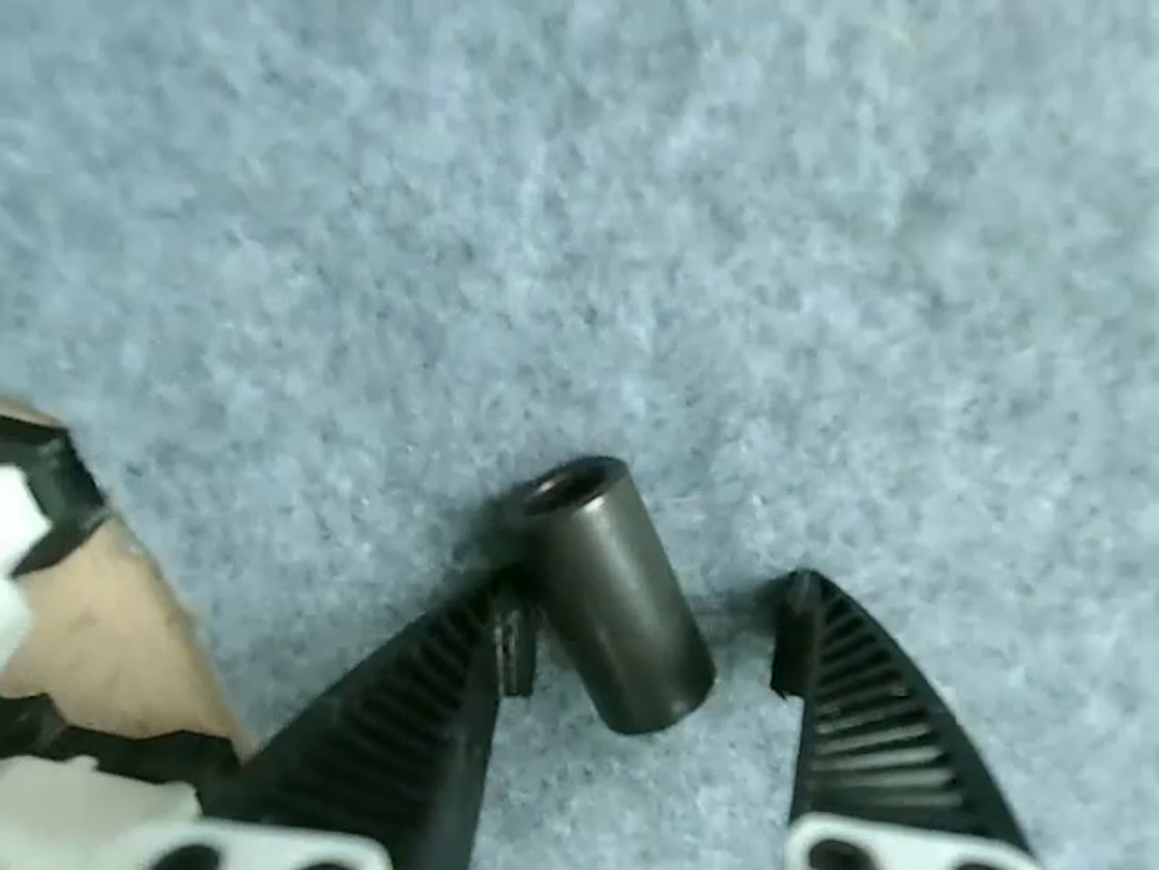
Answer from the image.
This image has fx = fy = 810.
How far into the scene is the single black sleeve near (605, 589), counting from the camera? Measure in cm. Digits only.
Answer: 10
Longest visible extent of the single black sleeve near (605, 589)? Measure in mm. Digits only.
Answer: 37
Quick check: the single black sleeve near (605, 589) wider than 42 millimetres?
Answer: no
